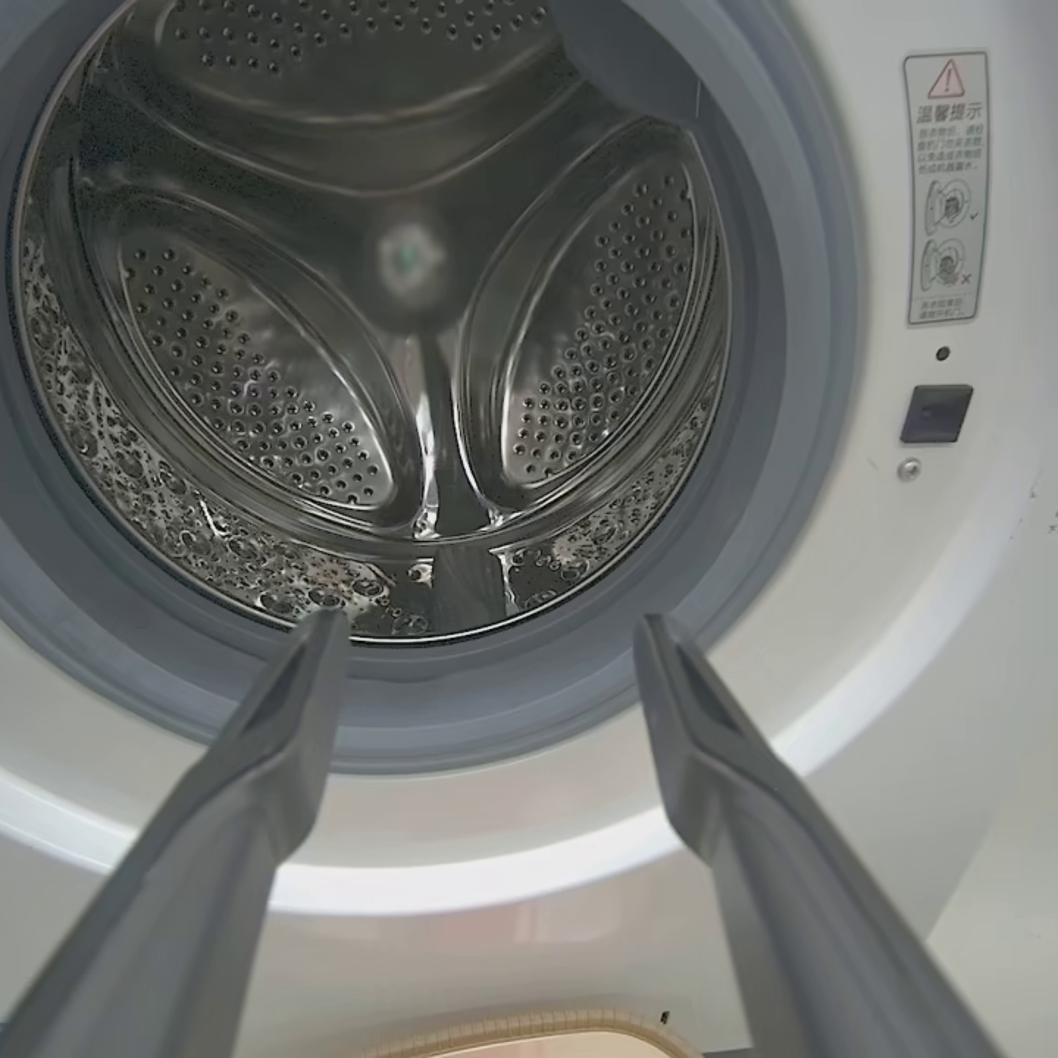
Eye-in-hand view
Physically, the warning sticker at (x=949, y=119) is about 3.0 inches in length.
